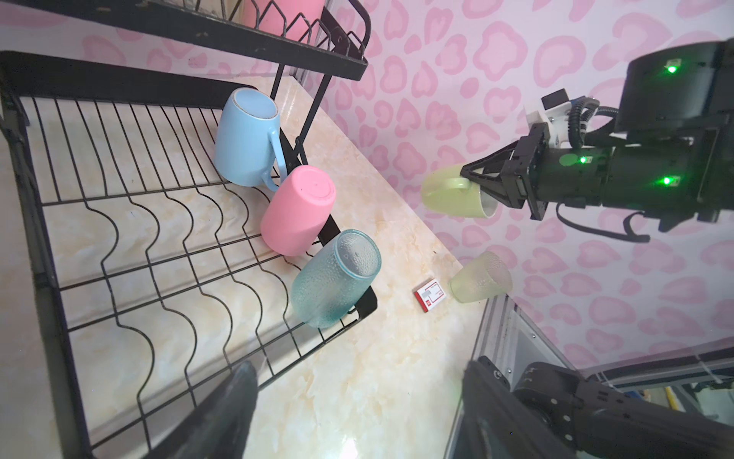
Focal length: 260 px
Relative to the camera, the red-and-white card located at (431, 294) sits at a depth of 49.0 cm.
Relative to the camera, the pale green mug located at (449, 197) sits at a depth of 37.9 cm.
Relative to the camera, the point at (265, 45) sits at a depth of 19.2 cm.
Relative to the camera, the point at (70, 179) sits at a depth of 27.7 cm.
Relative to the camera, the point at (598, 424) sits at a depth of 27.4 cm.
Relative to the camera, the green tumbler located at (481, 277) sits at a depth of 48.5 cm.
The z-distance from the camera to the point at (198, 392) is 24.4 cm.
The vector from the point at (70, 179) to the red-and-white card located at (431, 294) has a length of 52.7 cm.
